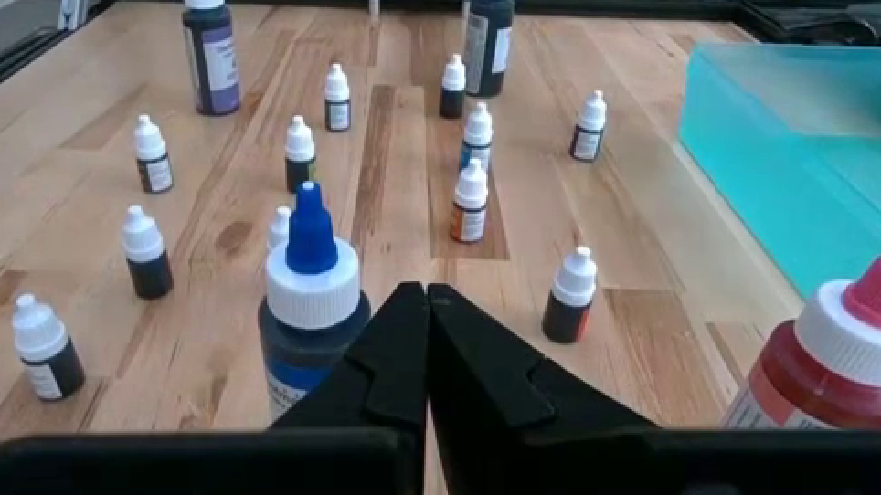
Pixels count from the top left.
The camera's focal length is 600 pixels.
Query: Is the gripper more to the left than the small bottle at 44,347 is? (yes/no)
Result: No.
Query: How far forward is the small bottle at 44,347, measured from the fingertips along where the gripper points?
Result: 4.0 inches.
